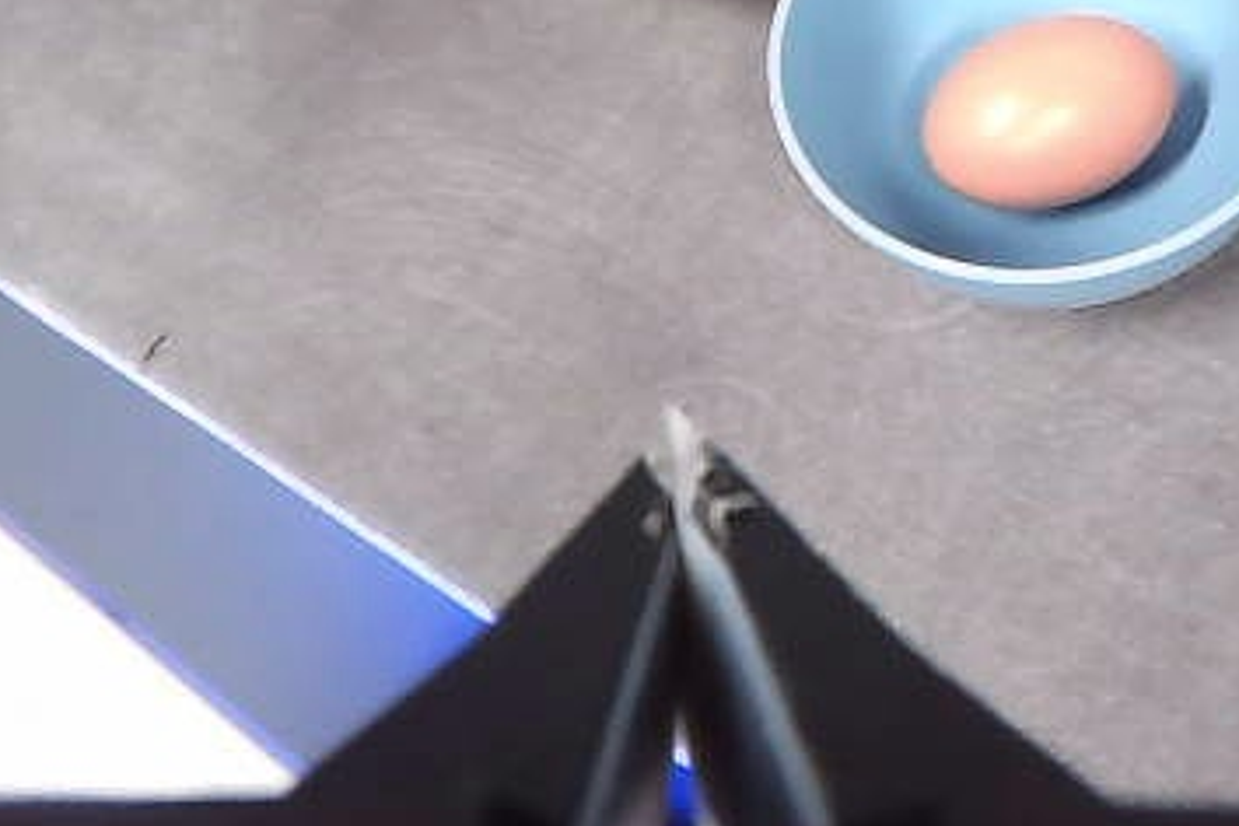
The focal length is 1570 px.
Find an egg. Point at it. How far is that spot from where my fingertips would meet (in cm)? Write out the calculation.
Where the fingertips would meet: pixel (684, 492), depth ≈ 13.4 cm
Egg: pixel (1051, 106), depth ≈ 35.5 cm
Ahead = object depth - fingertip depth = 35.5 - 13.4 = 22.1 cm
Right of the fingertips ≈ 8.2 cm
Down from the fingertips ≈ -4.4 cm
Straight-line distance = √(ahead² + right² + down²) = √(22.1² + 8.2² + (-4.4)²) = 24.0 cm
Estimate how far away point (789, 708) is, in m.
0.088
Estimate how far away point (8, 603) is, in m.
0.419
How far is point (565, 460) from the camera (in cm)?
38.9
